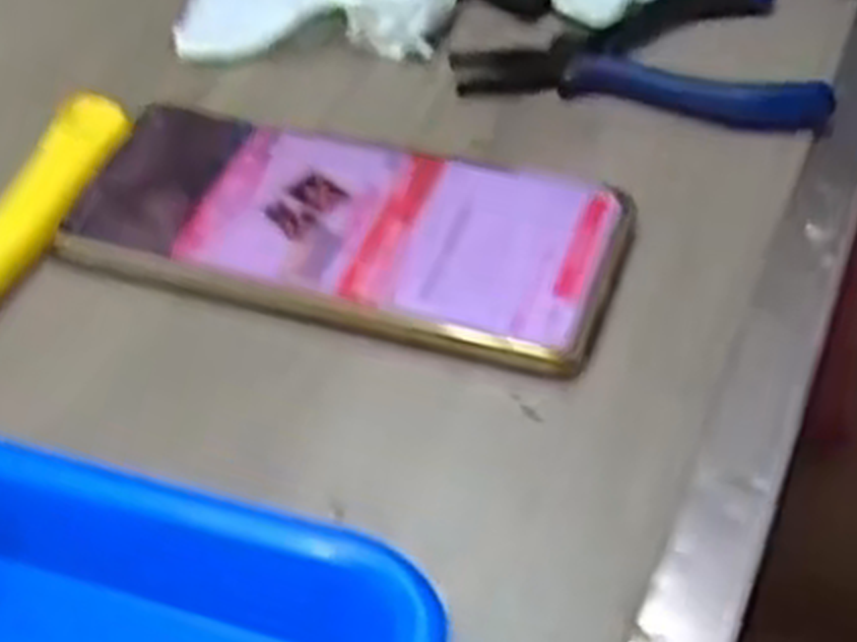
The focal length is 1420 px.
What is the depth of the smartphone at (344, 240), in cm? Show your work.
Edge pixels: (94, 174), (612, 288)
Physical span parallel to the image plane ≈ 16.0 cm
Apparent span = √((612 - 94)² + (288 - 174)²) = 530 px
Distance from the camera = focal length × physical span / apparent span = 1420 × 16.0 / 530 = 42.9 cm
